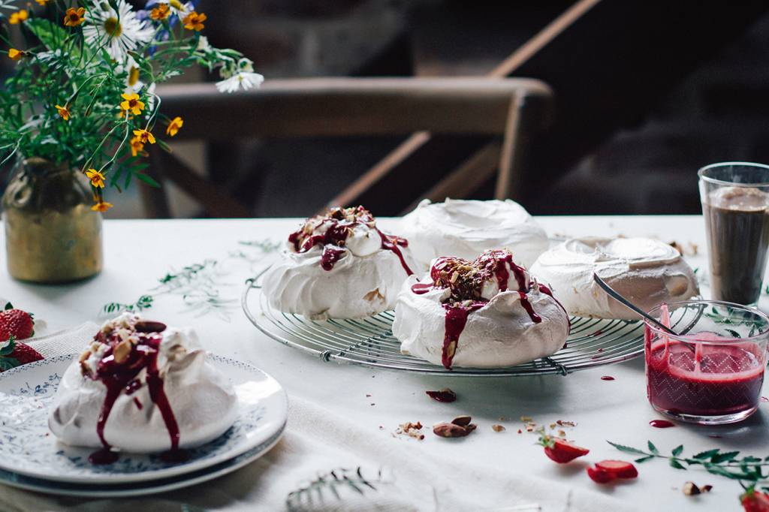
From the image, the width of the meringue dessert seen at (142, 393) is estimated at 97 mm.
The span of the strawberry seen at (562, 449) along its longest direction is 27 mm.
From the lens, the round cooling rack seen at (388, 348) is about 901 mm away.
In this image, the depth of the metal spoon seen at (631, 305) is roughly 832 mm.
